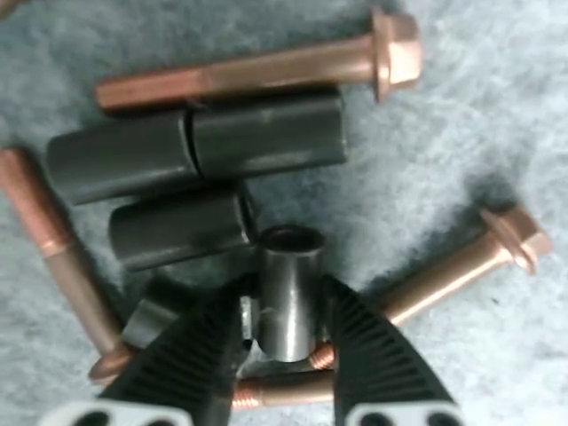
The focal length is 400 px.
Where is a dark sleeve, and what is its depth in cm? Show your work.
Position in the image: (288, 311)
Endpoints: (287, 224), (288, 362)
Span in pixels = √((288 − 287)² + (362 − 224)²) = 138 px
Actual span ≈ 3.6 cm
Distance from the camera = focal length × actual span ÷ span in pixels = 400 × 3.6 ÷ 138 = 10.4 cm
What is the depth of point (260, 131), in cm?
8.6
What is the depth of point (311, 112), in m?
0.085
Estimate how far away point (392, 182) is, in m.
0.103
